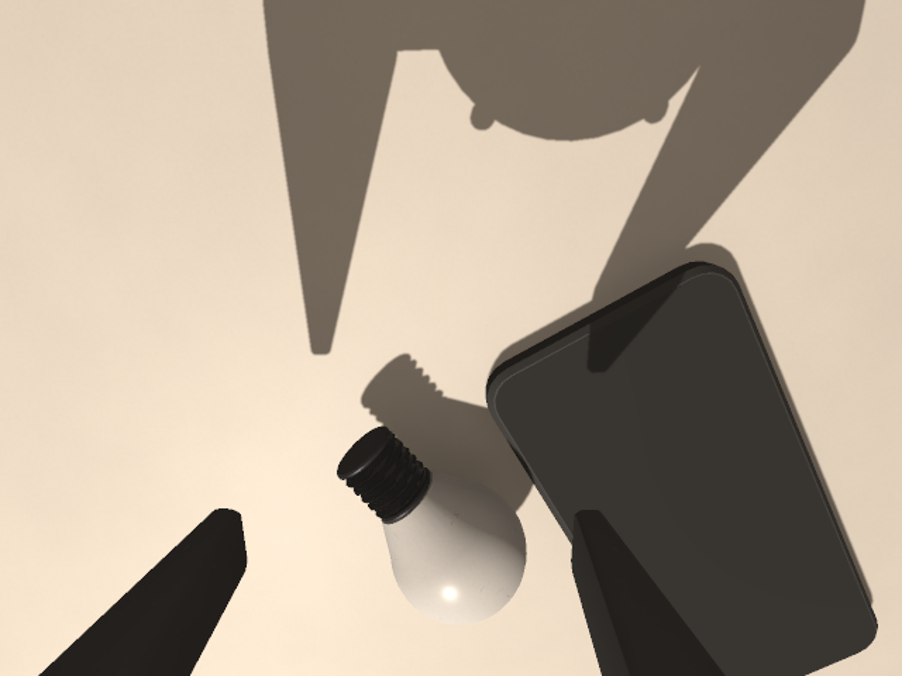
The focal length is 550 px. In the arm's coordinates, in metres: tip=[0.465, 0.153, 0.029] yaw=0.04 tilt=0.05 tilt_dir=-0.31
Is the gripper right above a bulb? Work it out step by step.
Bulb: pixel (439, 531)
Going straight down, the gripper lands at: (414, 426)
Error right in the image: about 0.007 m
Error up in the image: about -0.012 m
Image right, in the arm's axes = (cos(yaw), sin(yaw)) = (cos(0.04), sin(0.04)) = (0.999, 0.040)
Image up, in the arm's axes = (-sin(yaw), cos(yaw)) = (-0.040, 0.999)
Move = error right * image right + error up * image up = 0.007 * (0.999, 0.040) + (-0.012) * (-0.040, 0.999) = (0.007, -0.012) m
Goal = tip + move = (0.465, 0.153) + (0.007, -0.012) = (0.472, 0.141) m
Length of the move = sqrt(0.007^2 + (-0.012)^2) = 0.014 m
Lined up (within 0.02 m)? 0.014 < 0.02, so yes
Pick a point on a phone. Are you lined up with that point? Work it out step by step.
Phone: pixel (691, 469)
Going straight down, the gripper lands at: (414, 426)
Error right in the image: about 0.076 m
Error up in the image: about -0.011 m
Image right, in the arm's axes = (cos(yaw), sin(yaw)) = (cos(0.04), sin(0.04)) = (0.999, 0.040)
Image up, in the arm's axes = (-sin(yaw), cos(yaw)) = (-0.040, 0.999)
Move = error right * image right + error up * image up = 0.076 * (0.999, 0.040) + (-0.011) * (-0.040, 0.999) = (0.076, -0.008) m
Goal = tip + move = (0.465, 0.153) + (0.076, -0.008) = (0.541, 0.145) m
Length of the move = sqrt(0.076^2 + (-0.008)^2) = 0.076 m
Lined up (within 0.02 m)? 0.076 >= 0.02, so no
